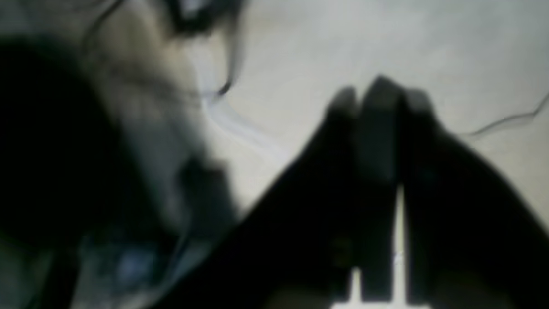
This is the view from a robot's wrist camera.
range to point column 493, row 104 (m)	0.255
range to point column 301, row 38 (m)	0.253
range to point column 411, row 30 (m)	0.241
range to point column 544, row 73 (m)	0.240
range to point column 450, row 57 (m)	0.244
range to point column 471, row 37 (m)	0.237
